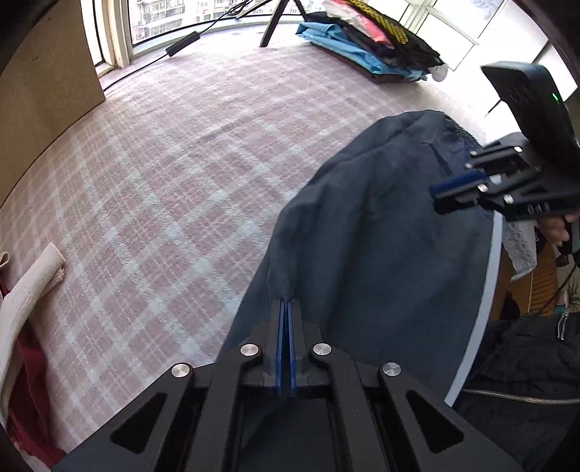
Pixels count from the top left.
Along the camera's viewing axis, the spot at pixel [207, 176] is 18.6 centimetres out.
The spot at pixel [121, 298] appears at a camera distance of 13.8 centimetres.
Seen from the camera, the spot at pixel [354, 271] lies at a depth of 15.9 centimetres.
